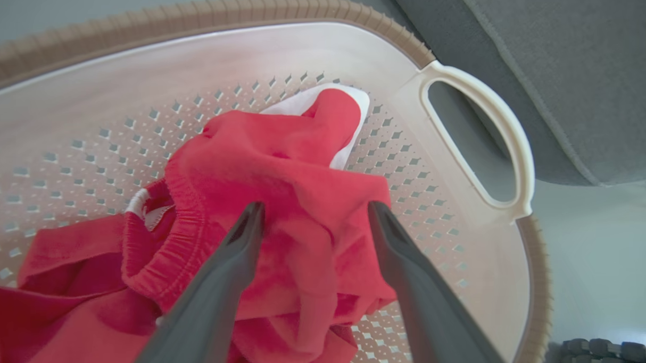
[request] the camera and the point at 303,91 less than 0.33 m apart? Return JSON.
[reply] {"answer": true}
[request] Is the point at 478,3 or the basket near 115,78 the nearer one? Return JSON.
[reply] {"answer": "basket near 115,78"}
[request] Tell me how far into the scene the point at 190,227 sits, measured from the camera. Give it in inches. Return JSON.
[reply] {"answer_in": 4.5}
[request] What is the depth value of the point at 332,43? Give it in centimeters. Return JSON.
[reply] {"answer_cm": 14.9}
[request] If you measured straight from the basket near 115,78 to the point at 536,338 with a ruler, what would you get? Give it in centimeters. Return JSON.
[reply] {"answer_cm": 23.3}
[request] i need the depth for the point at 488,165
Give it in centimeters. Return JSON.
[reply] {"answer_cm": 40.8}
